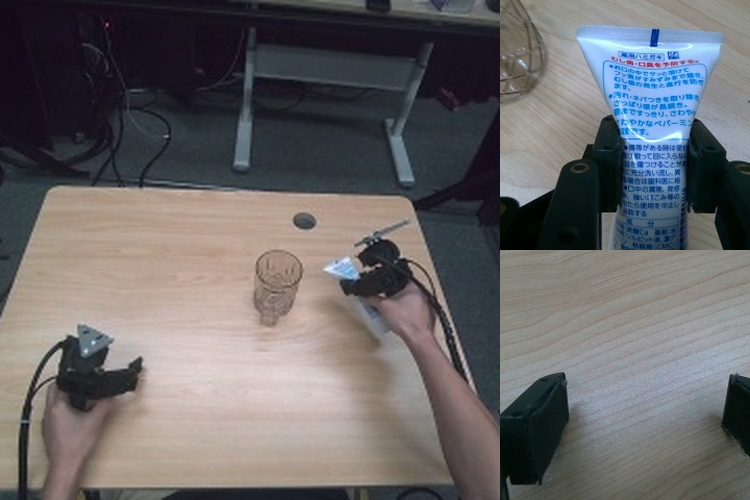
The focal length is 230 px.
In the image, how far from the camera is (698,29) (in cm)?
17.7

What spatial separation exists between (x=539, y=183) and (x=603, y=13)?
0.14 meters

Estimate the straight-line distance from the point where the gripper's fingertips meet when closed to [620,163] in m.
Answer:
0.03

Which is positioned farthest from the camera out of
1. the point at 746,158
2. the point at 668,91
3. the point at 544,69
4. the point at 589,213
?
the point at 544,69

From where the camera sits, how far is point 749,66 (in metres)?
0.17

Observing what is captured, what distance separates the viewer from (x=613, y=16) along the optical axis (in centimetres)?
18.2

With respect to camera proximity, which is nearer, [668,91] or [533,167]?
[668,91]

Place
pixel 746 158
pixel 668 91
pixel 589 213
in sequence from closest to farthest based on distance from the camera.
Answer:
pixel 589 213 → pixel 668 91 → pixel 746 158

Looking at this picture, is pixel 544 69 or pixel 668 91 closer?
pixel 668 91

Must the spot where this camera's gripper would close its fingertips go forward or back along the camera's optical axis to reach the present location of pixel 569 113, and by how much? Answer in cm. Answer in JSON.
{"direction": "forward", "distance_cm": 5.2}

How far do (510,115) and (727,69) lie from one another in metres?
0.16

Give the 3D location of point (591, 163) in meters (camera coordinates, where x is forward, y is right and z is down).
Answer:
(0.076, -0.011, 0.013)

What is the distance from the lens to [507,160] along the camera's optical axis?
0.16m

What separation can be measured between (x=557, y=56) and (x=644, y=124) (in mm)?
122

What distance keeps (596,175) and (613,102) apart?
0.03m

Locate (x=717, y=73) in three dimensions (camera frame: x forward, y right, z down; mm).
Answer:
(167, 69, -39)

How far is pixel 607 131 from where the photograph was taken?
0.09 m

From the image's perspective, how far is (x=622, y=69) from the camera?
0.09 metres

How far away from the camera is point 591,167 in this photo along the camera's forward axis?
74 mm

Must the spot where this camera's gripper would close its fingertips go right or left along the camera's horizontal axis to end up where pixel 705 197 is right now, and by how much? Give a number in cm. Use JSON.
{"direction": "right", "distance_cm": 1.7}

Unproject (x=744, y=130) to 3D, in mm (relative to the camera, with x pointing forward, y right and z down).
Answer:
(156, 84, 4)

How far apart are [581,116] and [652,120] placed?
0.09 meters

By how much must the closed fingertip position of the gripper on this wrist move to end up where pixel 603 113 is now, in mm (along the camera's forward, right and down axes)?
(51, -27, -16)

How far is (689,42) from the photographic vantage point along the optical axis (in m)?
0.08

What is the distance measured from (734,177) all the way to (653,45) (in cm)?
5.4

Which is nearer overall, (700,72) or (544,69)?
(700,72)

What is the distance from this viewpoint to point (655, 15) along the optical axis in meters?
0.18
